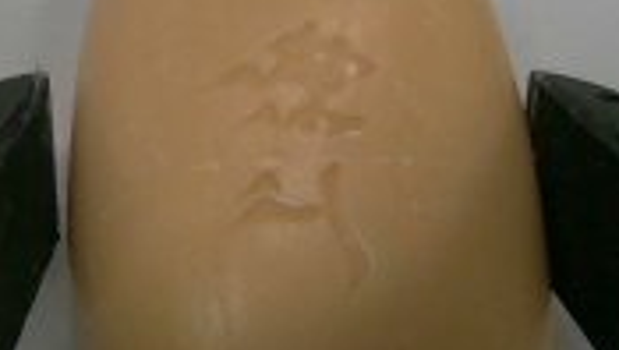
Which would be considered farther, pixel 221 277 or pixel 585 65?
pixel 585 65

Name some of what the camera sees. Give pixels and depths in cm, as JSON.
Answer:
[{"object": "peach-coloured soap bar", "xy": [305, 203], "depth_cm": 7.7}]

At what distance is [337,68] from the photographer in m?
0.081

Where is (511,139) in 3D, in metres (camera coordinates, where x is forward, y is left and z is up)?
(0.088, -0.022, 0.004)

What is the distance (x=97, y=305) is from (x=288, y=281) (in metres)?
0.020

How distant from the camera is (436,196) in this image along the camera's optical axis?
8.0 centimetres

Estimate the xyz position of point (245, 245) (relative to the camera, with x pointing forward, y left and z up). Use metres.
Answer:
(0.075, 0.006, -0.007)

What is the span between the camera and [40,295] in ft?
0.298

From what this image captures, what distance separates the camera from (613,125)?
0.085 m

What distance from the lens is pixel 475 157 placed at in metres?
0.084

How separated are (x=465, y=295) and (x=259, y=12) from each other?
0.036m

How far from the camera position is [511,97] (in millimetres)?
91

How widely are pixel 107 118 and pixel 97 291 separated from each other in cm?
1.8

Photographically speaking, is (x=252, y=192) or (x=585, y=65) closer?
(x=252, y=192)

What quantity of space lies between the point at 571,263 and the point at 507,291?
12 mm

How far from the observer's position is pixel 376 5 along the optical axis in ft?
0.276

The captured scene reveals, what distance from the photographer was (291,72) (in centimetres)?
8.1
